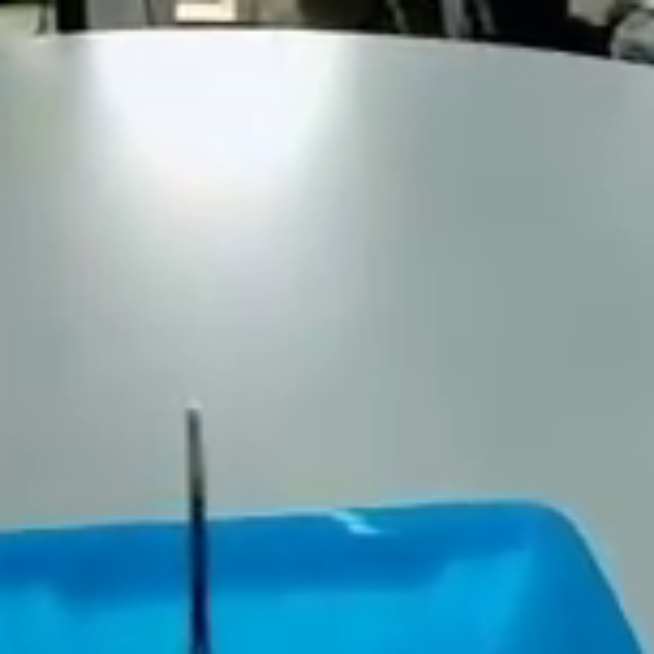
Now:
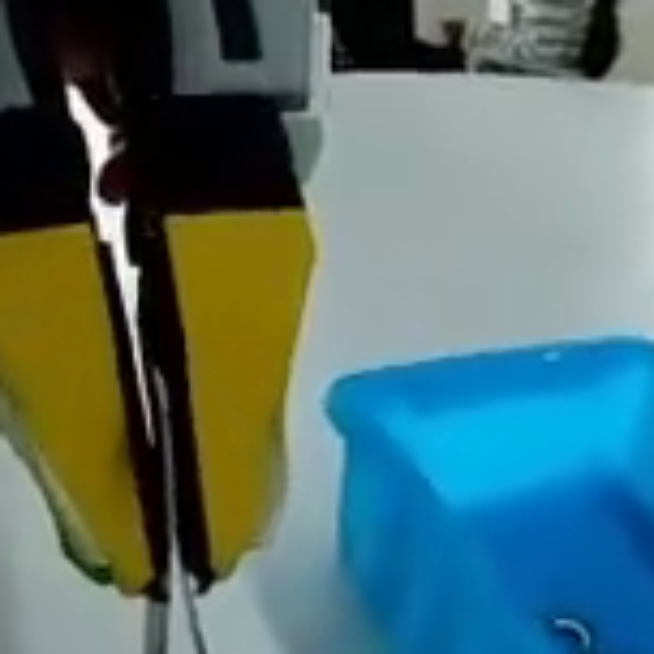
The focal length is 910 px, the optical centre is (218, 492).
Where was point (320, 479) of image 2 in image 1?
hidden
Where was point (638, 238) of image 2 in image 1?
out of view
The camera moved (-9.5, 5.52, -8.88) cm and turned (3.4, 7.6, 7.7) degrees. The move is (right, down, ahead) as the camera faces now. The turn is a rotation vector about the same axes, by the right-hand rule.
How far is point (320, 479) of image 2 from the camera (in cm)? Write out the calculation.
Same point in image 1: hidden, so can't triangulate
Depth ≈ 29.0 cm
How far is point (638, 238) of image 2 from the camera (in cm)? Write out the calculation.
Same point in image 1: out of view, so can't triangulate
Depth ≈ 48.0 cm
